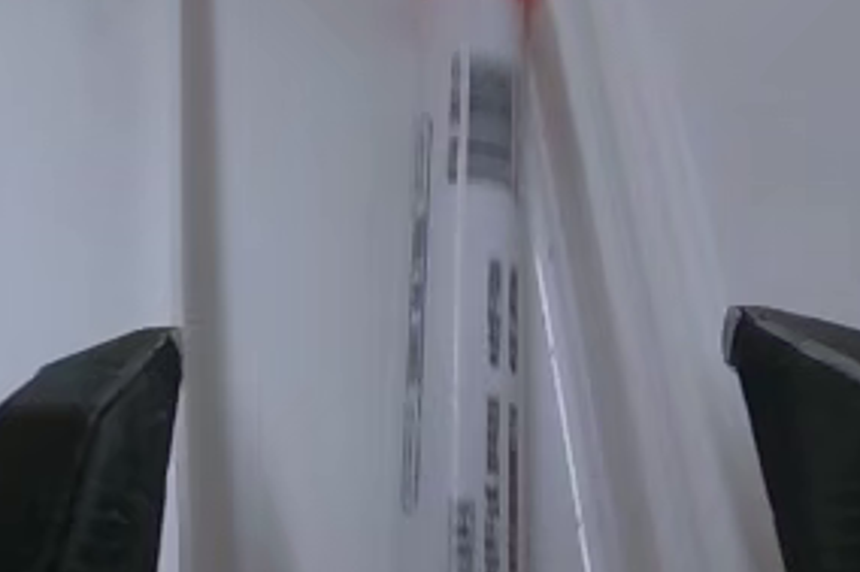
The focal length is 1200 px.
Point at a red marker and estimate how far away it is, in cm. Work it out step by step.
Location: (467, 413)
Edge pixels: (405, 446), (526, 446)
Span in pixels = 526 - 405 = 121 px
True span ≈ 1.4 cm
Depth = focal length * true span / span in pixels = 1200 * 1.4 / 121 = 13.9 cm
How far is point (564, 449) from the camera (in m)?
0.136
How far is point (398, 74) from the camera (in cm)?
16.5
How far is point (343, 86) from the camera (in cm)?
16.3
